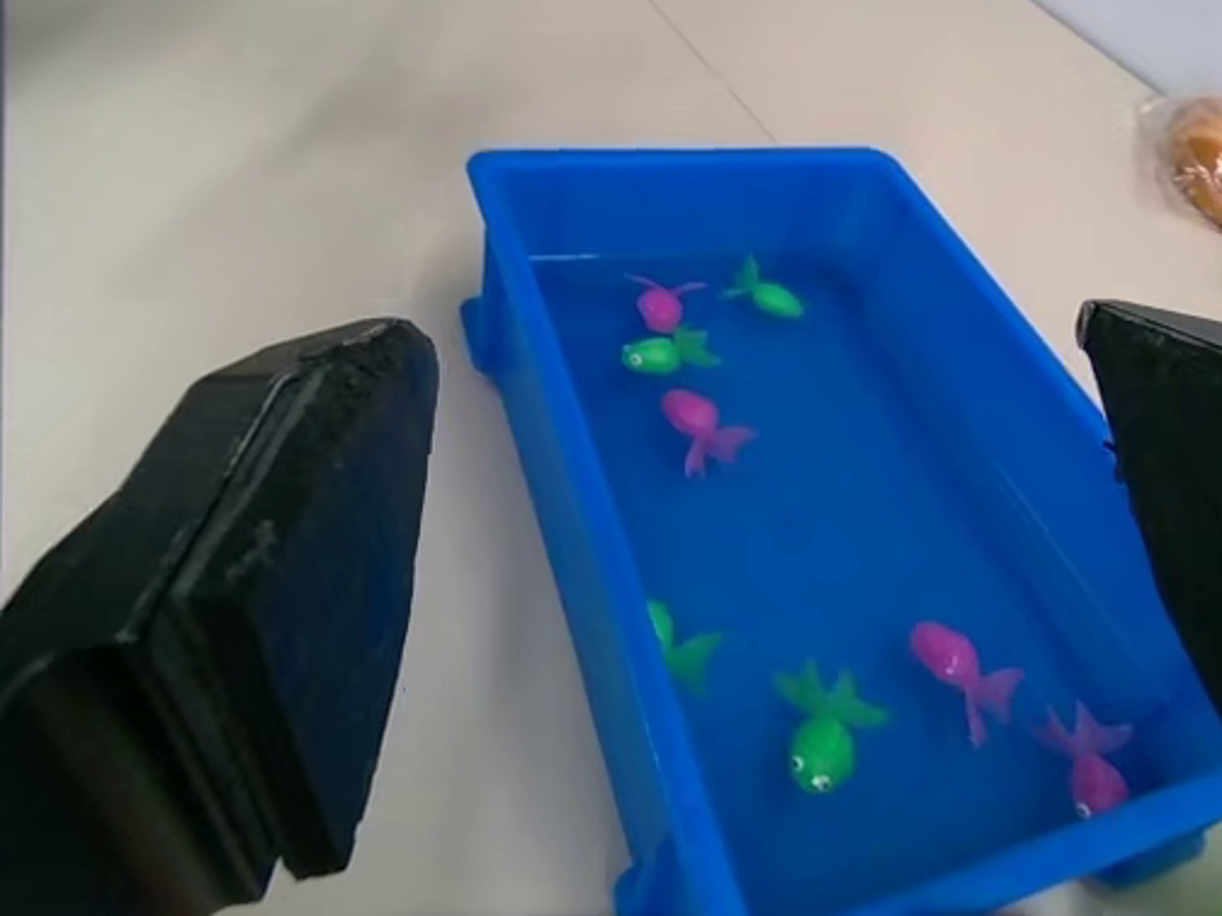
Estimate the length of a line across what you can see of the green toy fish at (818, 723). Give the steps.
Physical size ≈ 3.2 cm
Opposite edges: (774, 680), (854, 759)
Size in the image = √((854 - 774)² + (759 - 680)²) = 112 px
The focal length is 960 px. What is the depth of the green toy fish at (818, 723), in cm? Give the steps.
Distance = focal length × physical size / size in the image = 960 × 3.2 / 112 = 27.4 cm
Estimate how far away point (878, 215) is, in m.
0.403
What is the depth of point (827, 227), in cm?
41.2
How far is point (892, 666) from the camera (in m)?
0.297
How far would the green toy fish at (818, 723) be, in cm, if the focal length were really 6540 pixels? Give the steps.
Distance = focal length × physical size / size in the image = 6540 × 3.2 / 112 = 186.9 cm
